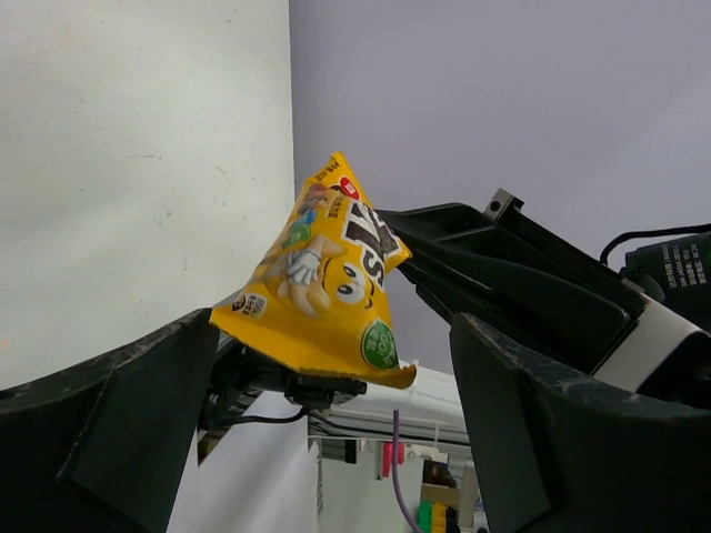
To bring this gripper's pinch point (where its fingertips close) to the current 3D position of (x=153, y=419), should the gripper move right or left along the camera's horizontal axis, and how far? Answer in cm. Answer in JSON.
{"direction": "left", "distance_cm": 4.1}

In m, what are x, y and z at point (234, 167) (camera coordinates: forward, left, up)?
(0.505, 0.130, 0.120)

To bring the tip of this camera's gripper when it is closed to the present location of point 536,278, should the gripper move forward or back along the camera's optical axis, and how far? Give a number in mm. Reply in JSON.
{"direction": "forward", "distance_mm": 50}

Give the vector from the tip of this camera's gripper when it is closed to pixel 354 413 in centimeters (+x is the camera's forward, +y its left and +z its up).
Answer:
(67.0, -2.0, -25.2)

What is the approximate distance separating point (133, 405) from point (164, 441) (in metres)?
0.021

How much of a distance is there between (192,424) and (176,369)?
0.023m

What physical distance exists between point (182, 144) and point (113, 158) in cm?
9.2

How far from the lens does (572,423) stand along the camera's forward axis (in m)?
0.068

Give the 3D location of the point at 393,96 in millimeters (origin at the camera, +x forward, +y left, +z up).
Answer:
(688, -74, 276)

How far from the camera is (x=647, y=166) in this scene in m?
0.627

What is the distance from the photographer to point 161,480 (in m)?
0.108

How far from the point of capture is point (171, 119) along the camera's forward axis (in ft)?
1.262

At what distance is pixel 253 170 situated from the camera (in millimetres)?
553

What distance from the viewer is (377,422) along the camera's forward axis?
81.2cm

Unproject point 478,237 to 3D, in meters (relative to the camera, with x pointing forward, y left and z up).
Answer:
(0.228, -0.069, 0.018)

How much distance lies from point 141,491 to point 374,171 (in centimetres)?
66.9

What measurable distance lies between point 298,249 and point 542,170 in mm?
633

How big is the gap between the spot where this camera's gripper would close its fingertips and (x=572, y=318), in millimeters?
119

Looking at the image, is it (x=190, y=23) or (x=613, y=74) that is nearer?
(x=190, y=23)

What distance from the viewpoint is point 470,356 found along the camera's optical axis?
12.4 cm

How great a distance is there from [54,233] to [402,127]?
54.4 cm

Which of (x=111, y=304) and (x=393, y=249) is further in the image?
(x=111, y=304)

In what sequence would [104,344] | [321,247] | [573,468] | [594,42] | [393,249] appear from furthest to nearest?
[594,42] → [104,344] → [393,249] → [321,247] → [573,468]

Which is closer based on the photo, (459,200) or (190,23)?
(190,23)

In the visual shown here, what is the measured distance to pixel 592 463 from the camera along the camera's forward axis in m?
0.062

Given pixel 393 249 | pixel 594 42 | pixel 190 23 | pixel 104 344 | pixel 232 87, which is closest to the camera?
pixel 393 249

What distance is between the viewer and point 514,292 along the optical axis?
0.661 ft
